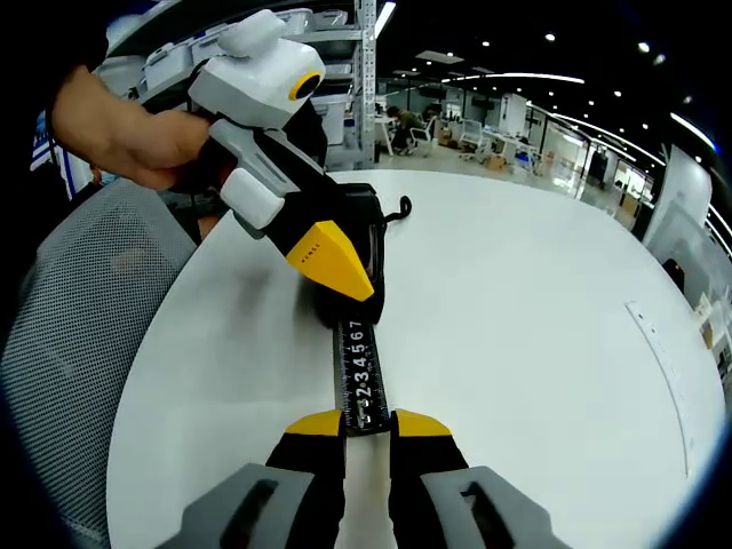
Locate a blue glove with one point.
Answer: No blue glove in view, so I can't say.
checking depth order, the surface at (448, 162) or the black tape-measure blade nearer the camera? Tell me briefly.
Answer: Should be the black tape-measure blade.
If I'm looking through this camera, how far away is the surface at (535, 342), in centimeters? Tell me briefly.
Answer: Depth: 16.5 cm.
The surface at (535, 165) and the surface at (412, 359): which of them is farther from the lens? Tell me briefly.
Answer: Probably the surface at (535, 165).
